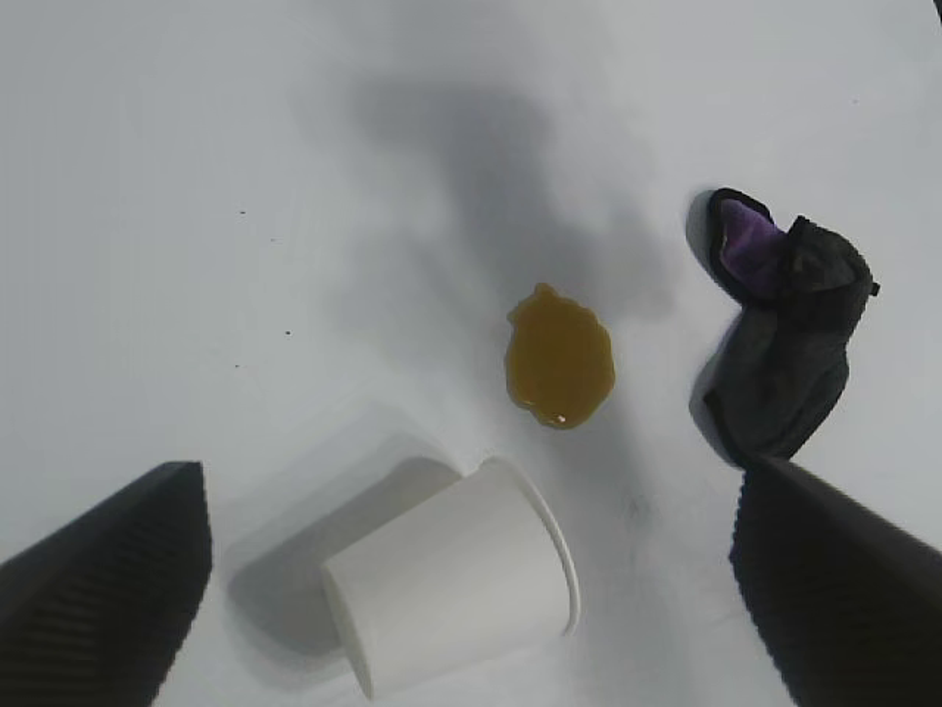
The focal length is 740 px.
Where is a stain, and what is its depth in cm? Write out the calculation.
Pixel: (561, 360)
Edges: (507, 317), (604, 400)
Apparent span = √((604 - 507)² + (400 - 317)²) = 128 px
Real span ≈ 6.6 cm
Distance from the camera = focal length · real span / apparent span = 740 · 6.6 / 128 = 38.2 cm
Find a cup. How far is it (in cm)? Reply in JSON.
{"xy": [449, 576], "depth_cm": 27.4}
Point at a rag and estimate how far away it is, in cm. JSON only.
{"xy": [783, 342], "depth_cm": 41.3}
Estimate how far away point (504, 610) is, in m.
0.265
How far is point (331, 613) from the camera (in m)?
0.298
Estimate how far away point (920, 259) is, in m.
0.513
